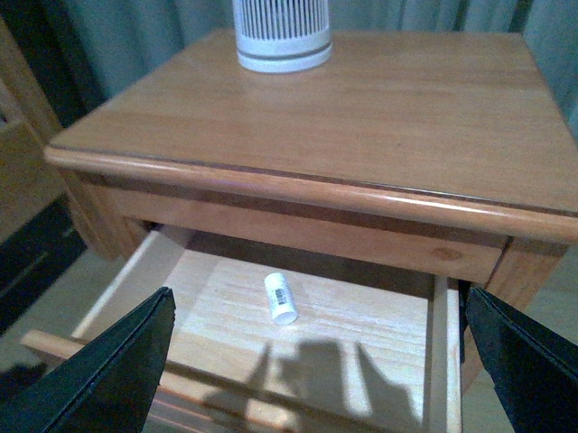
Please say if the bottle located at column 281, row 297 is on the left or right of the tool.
left

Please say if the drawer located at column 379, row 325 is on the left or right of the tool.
right

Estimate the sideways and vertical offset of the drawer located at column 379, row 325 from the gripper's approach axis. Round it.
right 9 centimeters, down 24 centimeters

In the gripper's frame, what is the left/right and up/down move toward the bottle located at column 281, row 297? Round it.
left 2 centimeters, down 21 centimeters

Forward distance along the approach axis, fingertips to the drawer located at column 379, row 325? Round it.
22 centimeters

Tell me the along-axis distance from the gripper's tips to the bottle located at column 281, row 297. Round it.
24 centimeters

